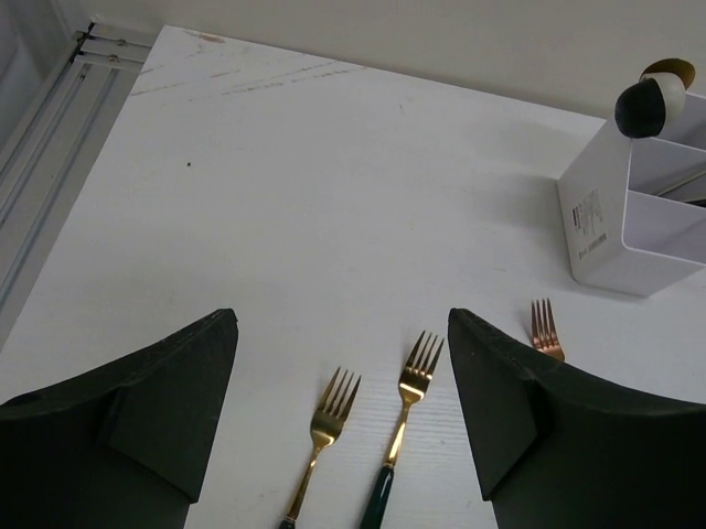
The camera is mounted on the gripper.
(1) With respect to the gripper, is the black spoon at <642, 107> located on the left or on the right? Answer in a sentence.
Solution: The black spoon at <642, 107> is positioned to the gripper's right.
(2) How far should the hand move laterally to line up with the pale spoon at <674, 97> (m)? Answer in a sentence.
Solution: Measured sideways from the fingers, the position of the pale spoon at <674, 97> is 0.271 metres to the right.
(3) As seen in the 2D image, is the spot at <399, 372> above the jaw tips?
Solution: No.
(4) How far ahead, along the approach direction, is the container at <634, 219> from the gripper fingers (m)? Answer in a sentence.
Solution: The axial distance from the jaws to the container at <634, 219> is 0.210 metres.
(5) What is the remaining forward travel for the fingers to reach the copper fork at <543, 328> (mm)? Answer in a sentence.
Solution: In the gripper's forward direction, the gap from the tips to the copper fork at <543, 328> measures 127 millimetres.
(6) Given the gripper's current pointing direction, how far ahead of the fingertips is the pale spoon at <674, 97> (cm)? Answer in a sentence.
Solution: For the fingertips to be even with the pale spoon at <674, 97>, the arm must advance 25.2 centimetres.
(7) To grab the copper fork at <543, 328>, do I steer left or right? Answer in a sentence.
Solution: The side of the gripper that the copper fork at <543, 328> is on is the right.
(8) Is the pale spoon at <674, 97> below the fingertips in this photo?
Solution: No.
